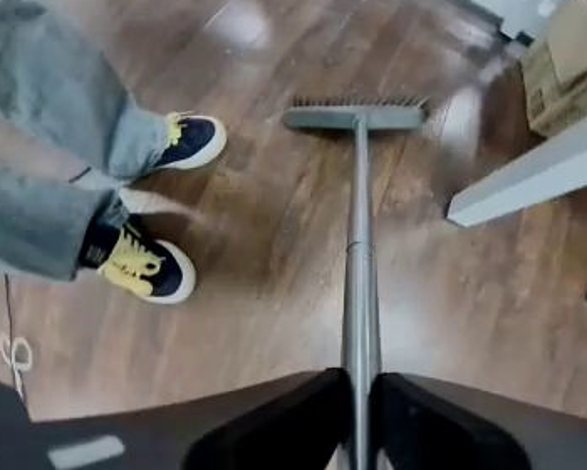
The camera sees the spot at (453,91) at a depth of 44 cm.
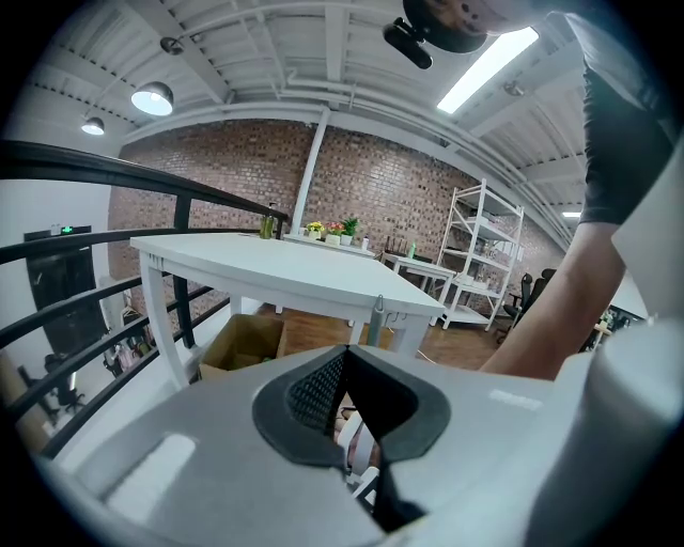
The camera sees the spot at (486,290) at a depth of 176 cm.
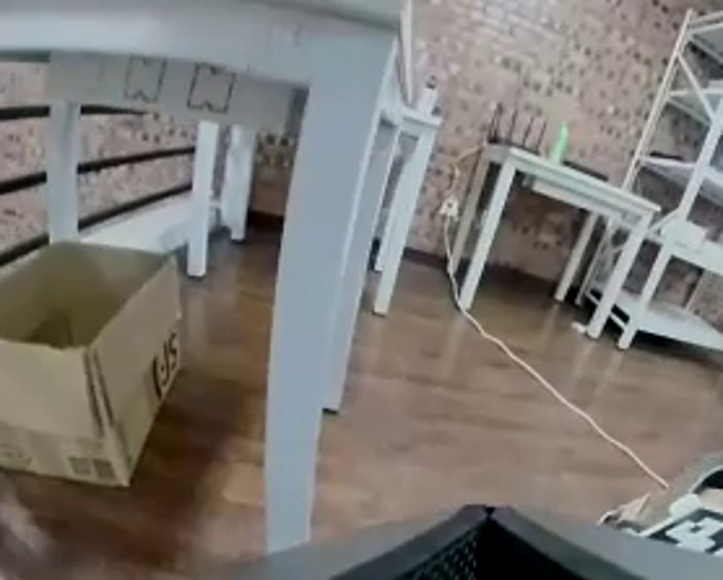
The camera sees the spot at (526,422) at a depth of 100 cm.
